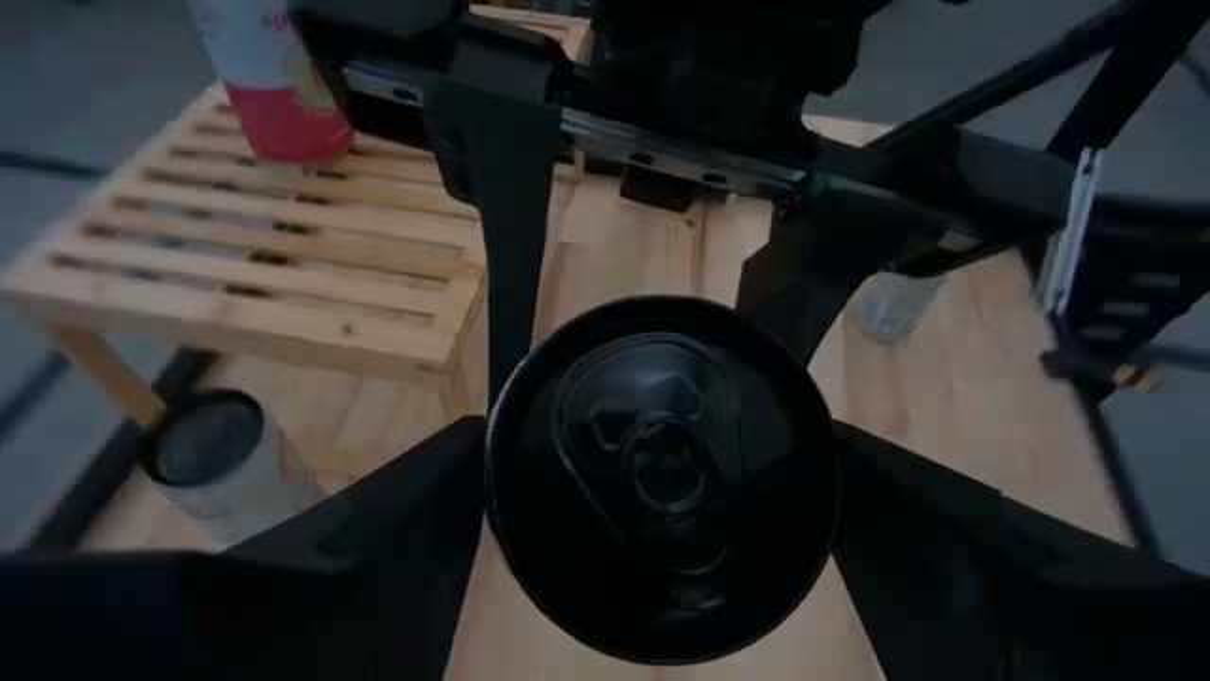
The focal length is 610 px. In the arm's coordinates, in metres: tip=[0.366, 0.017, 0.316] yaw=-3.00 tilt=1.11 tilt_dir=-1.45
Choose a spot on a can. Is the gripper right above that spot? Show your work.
Can: at (220, 460)
Spot straight below the gripper: (665, 453)
Gap right in the image: about -0.185 m
Gap up in the image: about 0.095 m
Image right, in the arm's axes = (cos(yaw), sin(yaw)) = (cos(-3.00), sin(-3.00)) = (-0.990, -0.141)
Image up, in the arm's axes = (-sin(yaw), cos(yaw)) = (0.141, -0.990)
Move = gap right * image right + gap up * image up = -0.185 * (-0.990, -0.141) + 0.095 * (0.141, -0.990) = (0.197, -0.068) m
Goal = tip + move = (0.366, 0.017) + (0.197, -0.068) = (0.563, -0.051) m
Distance to move = sqrt(0.197^2 + (-0.068)^2) = 0.208 m
Lined up (within 0.02 m)? 0.208 >= 0.02, so no
